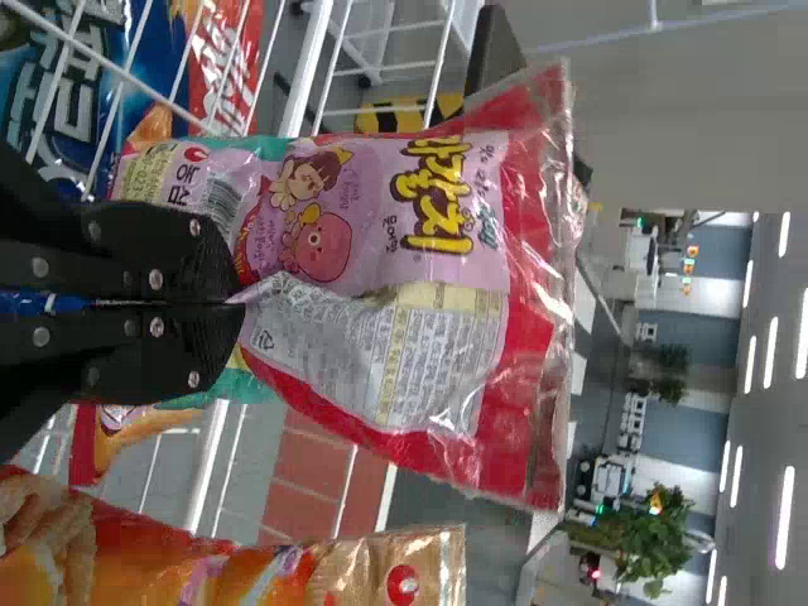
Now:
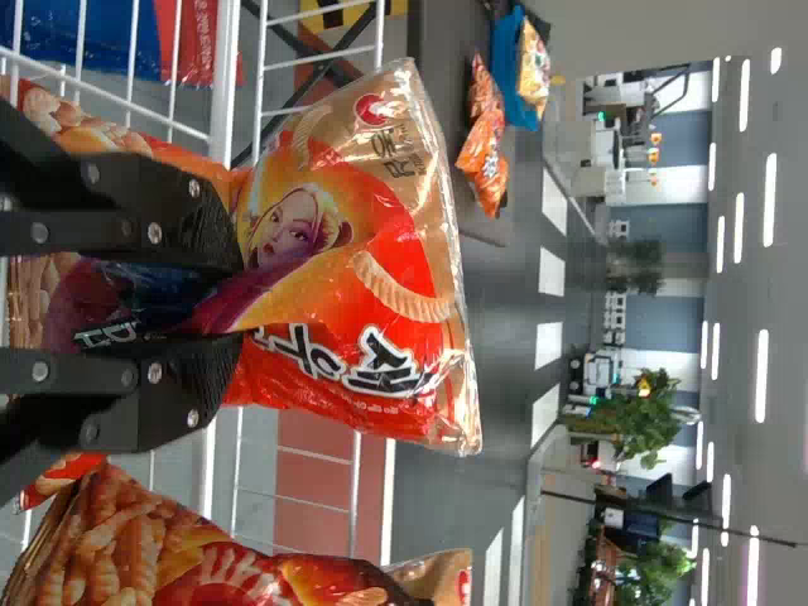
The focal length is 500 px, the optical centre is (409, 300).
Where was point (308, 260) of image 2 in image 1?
moved
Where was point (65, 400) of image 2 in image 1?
on the gripper
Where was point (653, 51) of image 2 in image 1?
[692, 195]
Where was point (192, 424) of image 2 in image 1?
on the gripper
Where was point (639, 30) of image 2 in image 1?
[679, 176]
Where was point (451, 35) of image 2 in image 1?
hidden
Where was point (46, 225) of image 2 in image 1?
on the gripper
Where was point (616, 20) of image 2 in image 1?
[658, 165]
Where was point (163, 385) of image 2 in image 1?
on the gripper
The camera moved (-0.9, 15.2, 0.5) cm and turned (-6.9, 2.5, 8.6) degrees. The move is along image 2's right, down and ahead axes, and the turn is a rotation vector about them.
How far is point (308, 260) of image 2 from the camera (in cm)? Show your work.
Match in image 1: it moved, so can't triangulate
Estimated depth ~ 16.4 cm
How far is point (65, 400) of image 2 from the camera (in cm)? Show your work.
Match in image 1: it moves with the camera, so can't triangulate
Estimated depth ~ 11.1 cm
